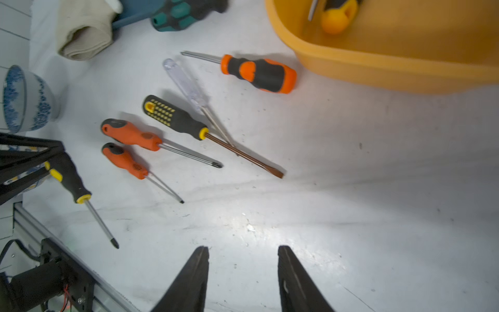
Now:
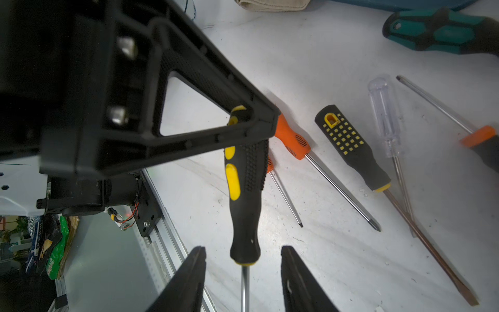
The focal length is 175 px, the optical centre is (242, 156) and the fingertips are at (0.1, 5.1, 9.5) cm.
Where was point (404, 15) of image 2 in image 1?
[154, 13]
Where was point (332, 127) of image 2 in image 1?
[152, 111]
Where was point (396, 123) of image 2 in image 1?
[193, 84]
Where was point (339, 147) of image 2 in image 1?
[163, 123]
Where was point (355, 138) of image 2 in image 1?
[168, 110]
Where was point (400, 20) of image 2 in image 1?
[154, 16]
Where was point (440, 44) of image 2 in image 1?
[181, 19]
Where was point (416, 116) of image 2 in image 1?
[203, 72]
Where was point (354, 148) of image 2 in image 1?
[170, 118]
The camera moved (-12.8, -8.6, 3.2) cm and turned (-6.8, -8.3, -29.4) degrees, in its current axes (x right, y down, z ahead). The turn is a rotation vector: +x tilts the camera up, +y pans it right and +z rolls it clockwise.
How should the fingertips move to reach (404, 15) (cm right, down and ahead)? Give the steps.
Same point in image 1: (154, 13)
Lens distortion: small
With the camera's turn undone = (154, 13) rotated by (6.8, 8.3, 29.4) degrees = (266, -41)
Shift in x = 266 - 404 = -138 px
Pixels from centre = 266 - 242 = 24 px
Depth = (focal length * move right - pixels from centre * move ahead) / shift = (175 * (-12.8) - 24 * 3.2) / (-138) = (-2240 - 76.8) / (-138) = -2316.8 / (-138) = 16.8 cm
Right of the camera ~ 15.7 cm
Down from the camera ~ -12.7 cm
Offset = (right, down, depth) - fingertips = (15.7, -12.7, 16.8) - (0.1, 5.1, 9.5) = (15.6, -17.8, 7.3) cm
Between the fingers? no
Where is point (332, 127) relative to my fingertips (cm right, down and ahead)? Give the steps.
Same point in image 1: (152, 111)
Lens distortion: small
With the camera's turn undone = (152, 111) rotated by (6.8, 8.3, 29.4) degrees = (215, 59)
Shift in x = 215 - 332 = -117 px
Pixels from centre = 215 - 242 = -27 px
Depth = (focal length * move right - pixels from centre * move ahead) / shift = (175 * (-12.8) - (-27) * 3.2) / (-117) = (-2240 - (-86.4)) / (-117) = -2153.6 / (-117) = 18.4 cm
Right of the camera ~ 9.6 cm
Down from the camera ~ -2.8 cm
Offset = (right, down, depth) - fingertips = (9.6, -2.8, 18.4) - (0.1, 5.1, 9.5) = (9.5, -7.9, 8.9) cm
Between the fingers? no
